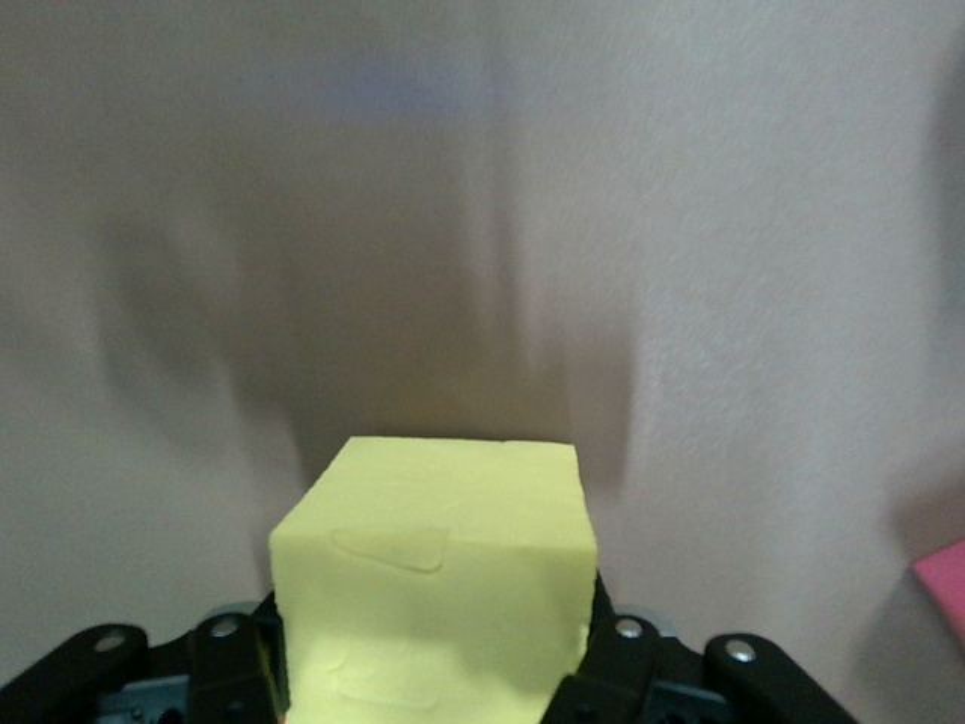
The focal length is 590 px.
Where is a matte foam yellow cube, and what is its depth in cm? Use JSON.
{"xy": [433, 564], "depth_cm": 10.7}
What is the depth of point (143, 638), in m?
0.107
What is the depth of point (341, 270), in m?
0.156
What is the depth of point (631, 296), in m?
0.153
